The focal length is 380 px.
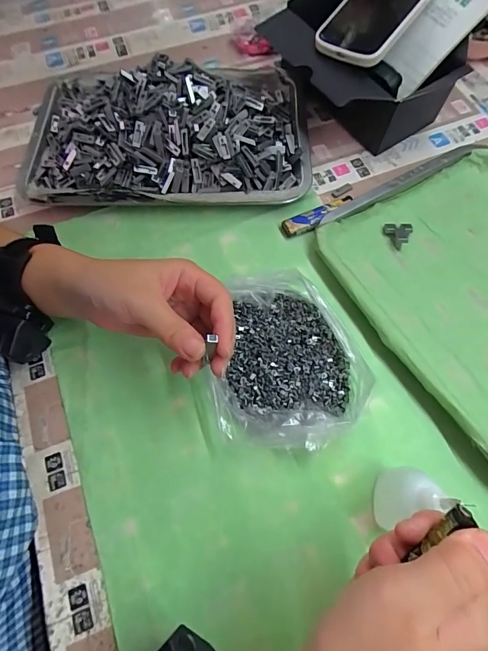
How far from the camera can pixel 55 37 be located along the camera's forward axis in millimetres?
534

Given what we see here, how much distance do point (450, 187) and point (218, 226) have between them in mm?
254

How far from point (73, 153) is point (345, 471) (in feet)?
1.321

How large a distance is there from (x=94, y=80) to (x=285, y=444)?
1.651 feet

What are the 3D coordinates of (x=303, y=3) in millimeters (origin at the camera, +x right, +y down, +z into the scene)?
(75, -404, 475)

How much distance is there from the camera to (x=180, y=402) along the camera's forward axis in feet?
1.061

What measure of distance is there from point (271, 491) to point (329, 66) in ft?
1.425

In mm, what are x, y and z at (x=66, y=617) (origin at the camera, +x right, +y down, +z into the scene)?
(-121, 199, 259)

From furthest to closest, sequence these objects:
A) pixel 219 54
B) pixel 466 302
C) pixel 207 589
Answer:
pixel 219 54 > pixel 466 302 > pixel 207 589

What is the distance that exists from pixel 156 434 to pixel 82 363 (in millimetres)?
94

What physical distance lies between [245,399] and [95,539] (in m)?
0.150

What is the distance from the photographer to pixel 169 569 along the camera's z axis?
26.9 cm

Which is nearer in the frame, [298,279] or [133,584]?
[133,584]

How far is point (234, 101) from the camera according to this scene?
40.6 centimetres

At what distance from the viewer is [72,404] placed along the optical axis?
0.320 m

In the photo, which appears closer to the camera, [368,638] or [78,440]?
[368,638]

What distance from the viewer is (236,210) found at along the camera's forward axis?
1.305ft

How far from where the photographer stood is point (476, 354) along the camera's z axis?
332 mm

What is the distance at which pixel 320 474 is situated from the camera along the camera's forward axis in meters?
0.291

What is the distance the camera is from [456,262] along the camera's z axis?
0.374 m

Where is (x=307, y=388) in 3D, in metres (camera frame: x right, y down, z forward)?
(0.051, 0.051, 0.305)

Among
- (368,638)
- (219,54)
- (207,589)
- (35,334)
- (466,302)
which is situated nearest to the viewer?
(368,638)

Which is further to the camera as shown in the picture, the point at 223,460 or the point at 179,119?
the point at 179,119
